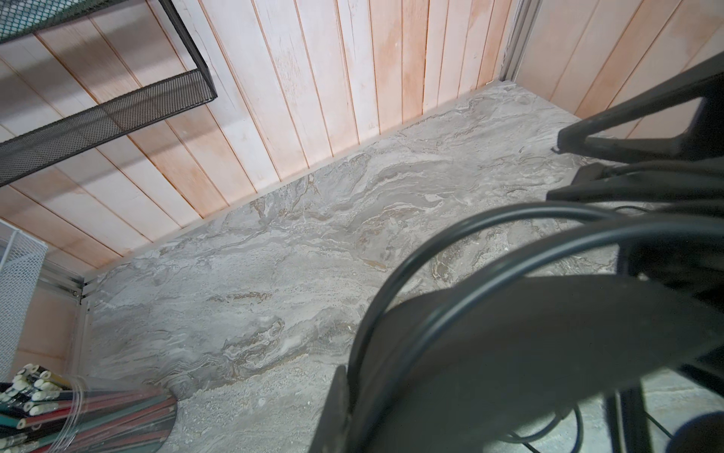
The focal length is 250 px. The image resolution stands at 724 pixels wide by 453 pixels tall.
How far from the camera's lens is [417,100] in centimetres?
67.5

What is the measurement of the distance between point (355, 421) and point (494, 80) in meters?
0.922

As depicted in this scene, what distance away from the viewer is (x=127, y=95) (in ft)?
1.198

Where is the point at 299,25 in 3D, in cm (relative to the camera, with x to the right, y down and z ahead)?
(-9.9, -34.6, 45.4)

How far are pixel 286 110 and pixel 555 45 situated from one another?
667 mm

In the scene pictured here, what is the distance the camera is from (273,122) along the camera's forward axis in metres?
0.542

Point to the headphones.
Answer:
(509, 353)

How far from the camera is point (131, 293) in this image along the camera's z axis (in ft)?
1.636

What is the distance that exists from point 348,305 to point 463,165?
1.244 ft

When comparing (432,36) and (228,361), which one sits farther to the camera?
(432,36)

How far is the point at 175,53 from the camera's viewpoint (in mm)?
403

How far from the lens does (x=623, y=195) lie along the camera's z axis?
0.127 m

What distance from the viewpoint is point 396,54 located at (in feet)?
1.866

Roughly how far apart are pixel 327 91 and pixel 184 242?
17.02 inches

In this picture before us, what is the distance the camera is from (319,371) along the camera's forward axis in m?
0.381

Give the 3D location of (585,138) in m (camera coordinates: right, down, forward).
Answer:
(0.154, -0.059, 0.169)

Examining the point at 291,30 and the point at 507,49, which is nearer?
the point at 291,30

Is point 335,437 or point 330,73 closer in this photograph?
point 335,437
